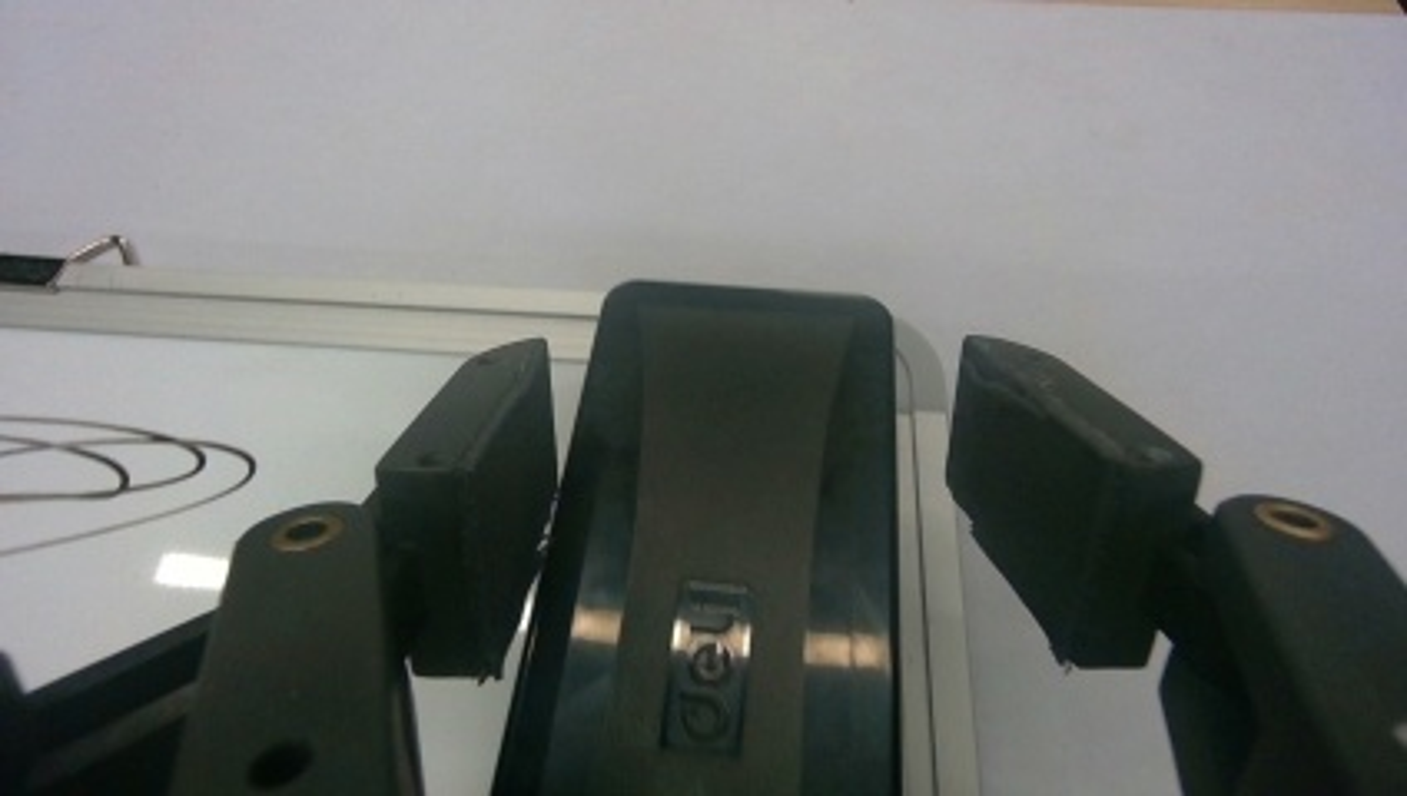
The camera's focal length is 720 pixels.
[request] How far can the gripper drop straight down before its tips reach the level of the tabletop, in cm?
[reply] 3.6 cm
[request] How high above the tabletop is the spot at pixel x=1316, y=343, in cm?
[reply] 0.0 cm
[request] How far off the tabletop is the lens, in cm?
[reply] 13.6 cm
